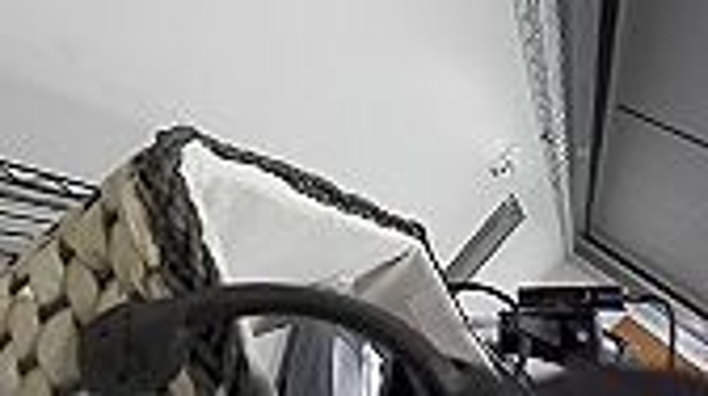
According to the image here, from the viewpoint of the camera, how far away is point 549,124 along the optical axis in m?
1.341

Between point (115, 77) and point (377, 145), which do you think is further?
point (377, 145)

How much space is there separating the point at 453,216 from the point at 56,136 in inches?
45.04

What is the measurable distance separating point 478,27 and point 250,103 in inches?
22.20

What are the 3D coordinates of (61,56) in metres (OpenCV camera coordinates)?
(-0.324, -0.171, 0.422)

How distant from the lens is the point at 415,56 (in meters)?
0.775

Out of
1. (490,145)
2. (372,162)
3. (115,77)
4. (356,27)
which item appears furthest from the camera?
(490,145)

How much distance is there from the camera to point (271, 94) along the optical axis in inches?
24.32

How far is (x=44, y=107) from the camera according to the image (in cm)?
43.9

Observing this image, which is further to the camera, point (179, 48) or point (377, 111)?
point (377, 111)

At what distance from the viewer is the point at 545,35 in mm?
968

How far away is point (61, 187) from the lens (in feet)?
1.559

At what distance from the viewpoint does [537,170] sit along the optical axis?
1594mm

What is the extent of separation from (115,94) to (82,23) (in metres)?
0.088

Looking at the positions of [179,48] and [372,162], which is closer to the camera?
[179,48]

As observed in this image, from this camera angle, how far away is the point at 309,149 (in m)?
0.744

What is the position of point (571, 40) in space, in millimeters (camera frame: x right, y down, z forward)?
(615, -468, 1041)

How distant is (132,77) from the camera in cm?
47.9

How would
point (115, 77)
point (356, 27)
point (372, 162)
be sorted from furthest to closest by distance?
point (372, 162) → point (356, 27) → point (115, 77)

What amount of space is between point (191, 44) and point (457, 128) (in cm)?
73.5

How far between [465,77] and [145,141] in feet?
2.406

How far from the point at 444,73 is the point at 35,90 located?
74.5cm

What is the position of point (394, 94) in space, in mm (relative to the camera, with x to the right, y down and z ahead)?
(96, -242, 803)
